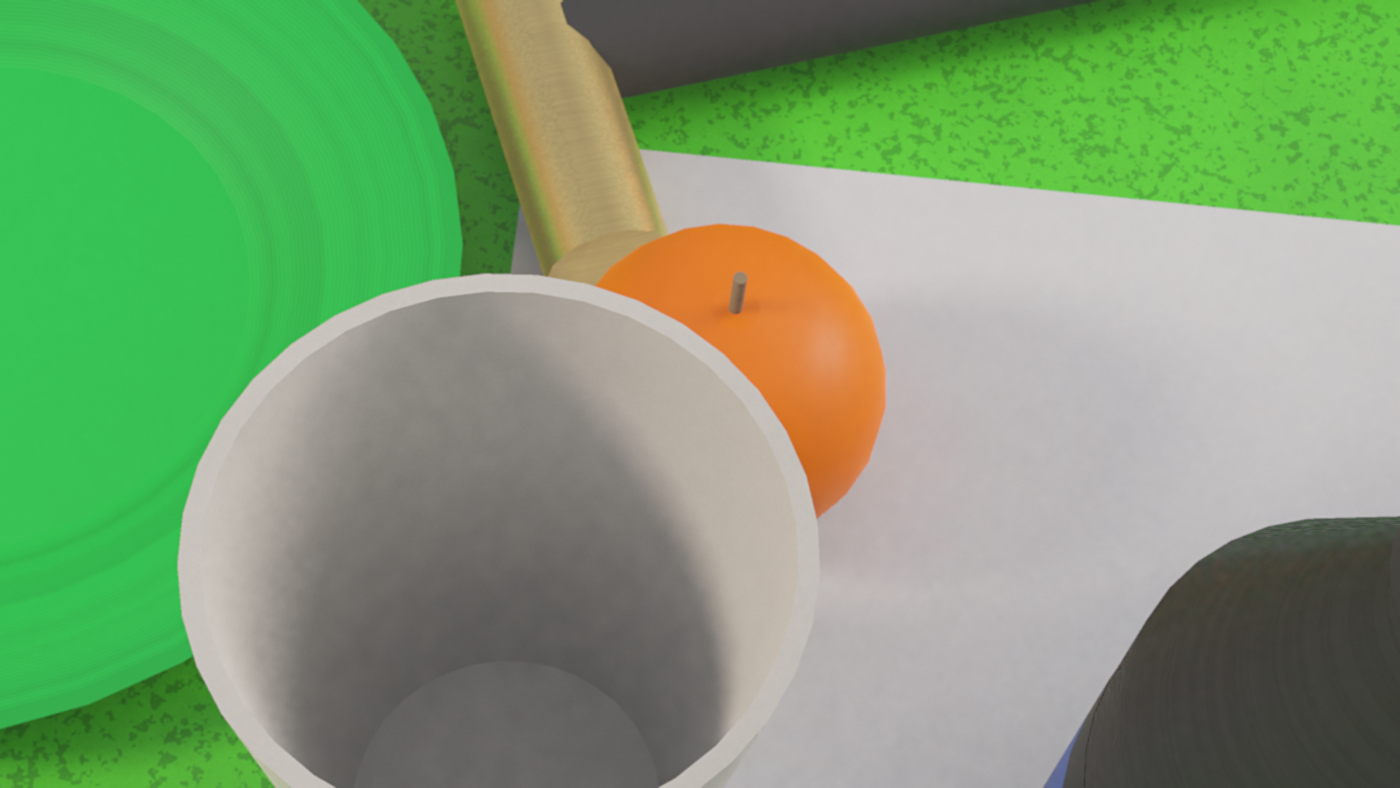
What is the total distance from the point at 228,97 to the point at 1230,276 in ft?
0.703

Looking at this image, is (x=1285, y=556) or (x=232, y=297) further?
(x=232, y=297)

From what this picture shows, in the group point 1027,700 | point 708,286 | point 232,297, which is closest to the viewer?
point 708,286

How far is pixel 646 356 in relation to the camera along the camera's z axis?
328 mm

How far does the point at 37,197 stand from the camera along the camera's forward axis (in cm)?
45.6

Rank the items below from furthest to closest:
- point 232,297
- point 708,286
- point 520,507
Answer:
point 232,297 > point 708,286 > point 520,507

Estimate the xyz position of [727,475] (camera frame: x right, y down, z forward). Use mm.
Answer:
(4, 12, 331)

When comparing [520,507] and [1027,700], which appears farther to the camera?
[1027,700]

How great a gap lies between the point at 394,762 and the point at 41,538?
82 mm

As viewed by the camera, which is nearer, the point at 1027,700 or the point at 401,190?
the point at 1027,700

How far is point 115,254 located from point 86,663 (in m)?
0.096

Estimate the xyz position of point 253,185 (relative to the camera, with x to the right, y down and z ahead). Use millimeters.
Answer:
(-92, -43, 459)

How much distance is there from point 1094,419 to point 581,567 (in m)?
0.124

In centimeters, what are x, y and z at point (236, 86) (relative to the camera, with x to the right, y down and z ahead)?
(-9.7, -6.5, 46.6)

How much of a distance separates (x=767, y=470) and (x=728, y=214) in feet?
0.521

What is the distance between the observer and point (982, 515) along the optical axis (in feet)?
1.436

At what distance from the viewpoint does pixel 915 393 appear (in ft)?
1.477

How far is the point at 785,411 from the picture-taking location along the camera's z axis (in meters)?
0.388

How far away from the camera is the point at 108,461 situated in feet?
1.405

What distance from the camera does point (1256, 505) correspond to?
443 mm

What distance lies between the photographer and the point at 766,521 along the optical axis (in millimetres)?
322

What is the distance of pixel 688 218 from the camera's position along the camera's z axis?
0.467 m

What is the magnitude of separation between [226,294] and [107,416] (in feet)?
0.115
